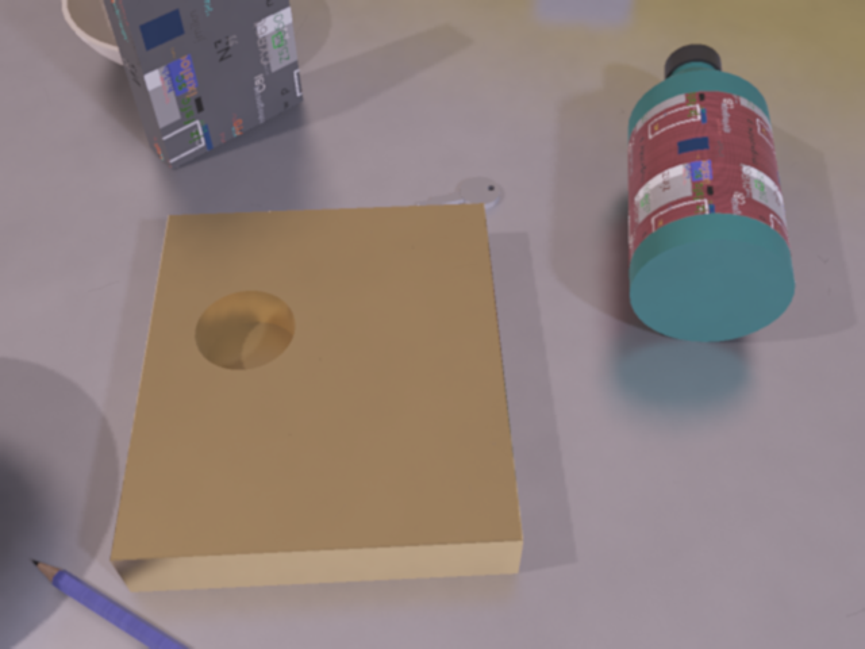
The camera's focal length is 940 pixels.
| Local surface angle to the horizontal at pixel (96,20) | 50 degrees |
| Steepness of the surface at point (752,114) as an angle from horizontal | 31 degrees |
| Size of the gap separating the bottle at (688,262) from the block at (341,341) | 6.0cm |
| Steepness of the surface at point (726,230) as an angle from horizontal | 2 degrees |
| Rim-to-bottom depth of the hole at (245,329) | 2.3cm |
